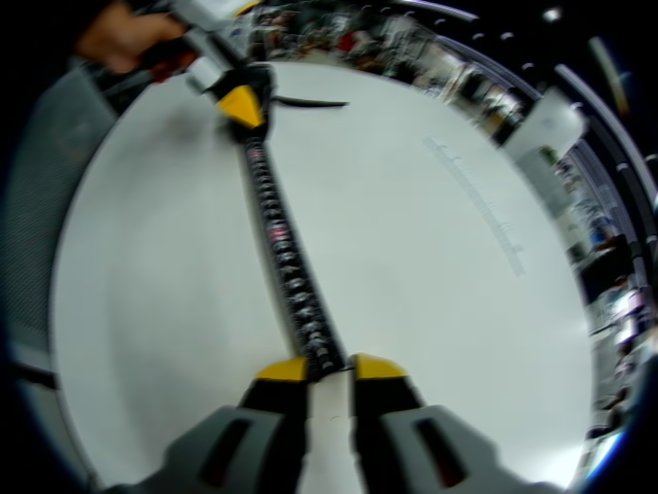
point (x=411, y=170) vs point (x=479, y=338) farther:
Point (x=411, y=170).
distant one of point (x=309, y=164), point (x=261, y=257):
Point (x=309, y=164).
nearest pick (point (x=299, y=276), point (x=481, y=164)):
Point (x=299, y=276).
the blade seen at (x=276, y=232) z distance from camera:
15.3 centimetres.
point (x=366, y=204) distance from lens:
20.3 centimetres.
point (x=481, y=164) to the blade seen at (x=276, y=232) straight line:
50.4 centimetres.
